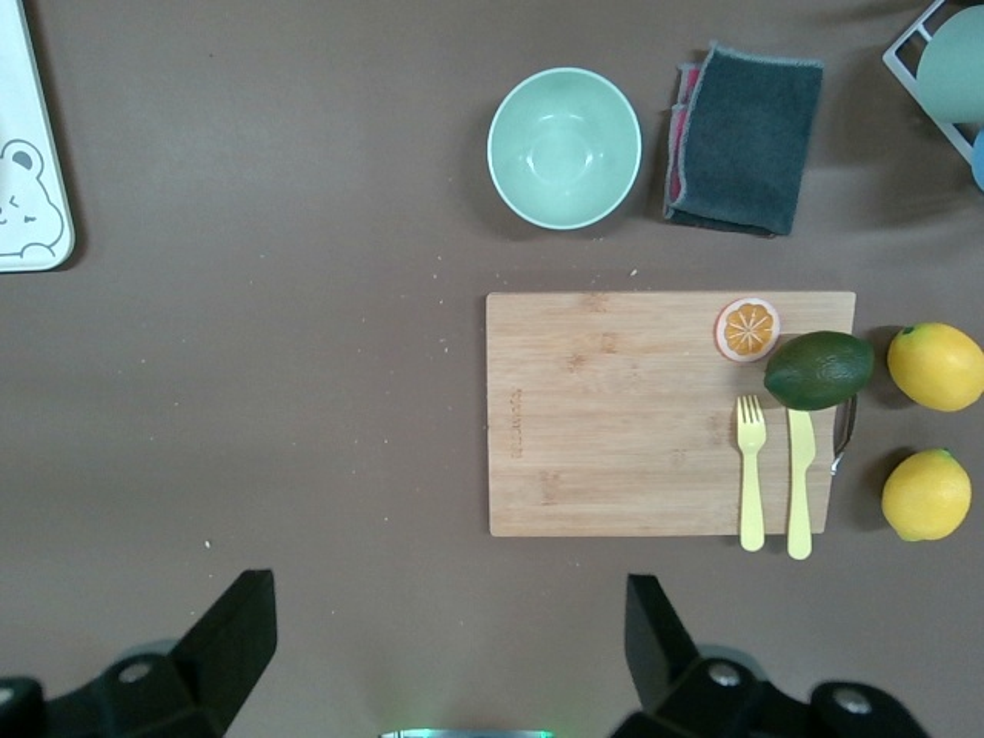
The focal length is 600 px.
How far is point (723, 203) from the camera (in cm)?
48.9
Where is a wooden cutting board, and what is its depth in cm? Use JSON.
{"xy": [612, 391], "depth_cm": 54.9}
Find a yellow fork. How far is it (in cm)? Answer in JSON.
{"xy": [746, 408], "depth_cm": 54.4}
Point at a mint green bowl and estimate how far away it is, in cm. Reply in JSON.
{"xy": [565, 142], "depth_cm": 49.9}
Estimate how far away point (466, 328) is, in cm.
55.1
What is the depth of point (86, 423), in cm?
57.8
